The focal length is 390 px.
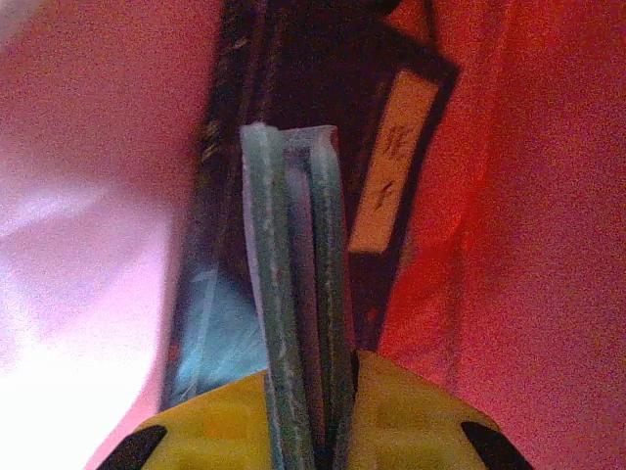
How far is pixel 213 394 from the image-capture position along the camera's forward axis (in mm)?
75

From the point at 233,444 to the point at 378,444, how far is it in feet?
0.07

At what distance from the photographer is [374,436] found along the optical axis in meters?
0.06

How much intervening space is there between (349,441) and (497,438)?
0.02m

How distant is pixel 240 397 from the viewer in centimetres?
7.4

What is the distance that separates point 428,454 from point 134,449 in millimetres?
45

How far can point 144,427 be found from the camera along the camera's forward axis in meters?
0.07

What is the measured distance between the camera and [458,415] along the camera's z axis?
6.5 cm

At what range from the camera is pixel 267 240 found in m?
0.06

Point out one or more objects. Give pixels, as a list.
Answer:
- navy book [333, 88]
- pale label [391, 166]

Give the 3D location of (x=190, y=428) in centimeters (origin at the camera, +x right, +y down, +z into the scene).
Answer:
(-2.0, 3.2, 6.4)

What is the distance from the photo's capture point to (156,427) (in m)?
0.06

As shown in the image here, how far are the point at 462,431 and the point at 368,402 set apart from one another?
1.7 cm

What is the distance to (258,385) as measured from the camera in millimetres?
79

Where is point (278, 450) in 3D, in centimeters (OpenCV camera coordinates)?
(-0.5, 3.3, 5.9)
